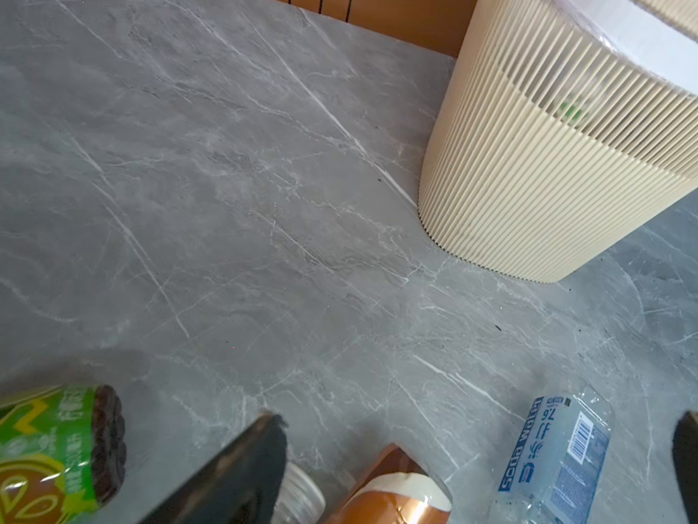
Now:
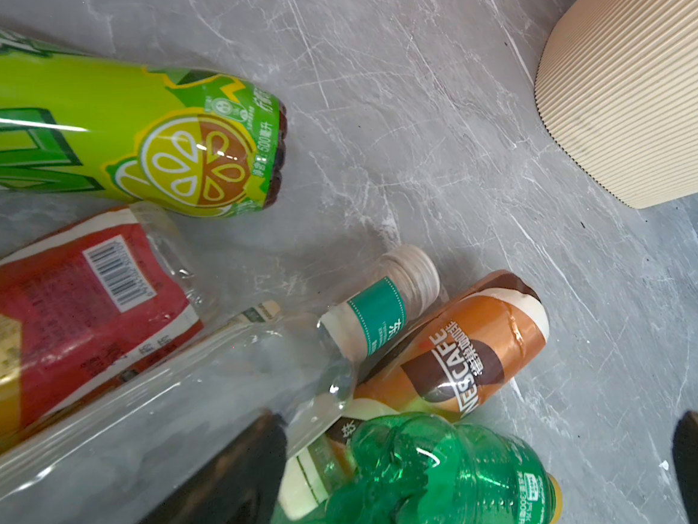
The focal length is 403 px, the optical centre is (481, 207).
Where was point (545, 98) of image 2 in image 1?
[428, 219]
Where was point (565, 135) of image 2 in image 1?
[457, 247]
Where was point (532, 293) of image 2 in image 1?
[416, 467]
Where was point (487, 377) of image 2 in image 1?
out of view
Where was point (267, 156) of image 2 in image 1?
[81, 468]
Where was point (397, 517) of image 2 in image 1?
out of view
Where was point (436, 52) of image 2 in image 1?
[304, 224]
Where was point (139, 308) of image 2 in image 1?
out of view
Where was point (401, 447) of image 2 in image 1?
out of view
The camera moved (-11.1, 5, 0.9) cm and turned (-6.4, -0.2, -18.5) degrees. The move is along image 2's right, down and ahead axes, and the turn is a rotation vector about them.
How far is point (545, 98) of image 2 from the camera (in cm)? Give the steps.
Same point in image 1: (428, 219)
Lens distortion: small, but non-square pixels can throw off triangulation
Depth ≈ 40.3 cm
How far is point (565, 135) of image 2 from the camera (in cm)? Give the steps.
Same point in image 1: (457, 247)
Lens distortion: small
Corrected for the turn = (457, 247) rotated by (6.4, 0.2, 18.5) degrees = (454, 193)
Shift in x = 454 - 565 = -111 px
Pixels from centre = 454 - 481 = -27 px
Depth = (focal length × move right - pixels from centre × move ahead) / shift = (403 × (-11.1) - (-27) × 0.9) / (-111) = (-4473.3 - (-24.3)) / (-111) = -4449 / (-111) = 40.1 cm
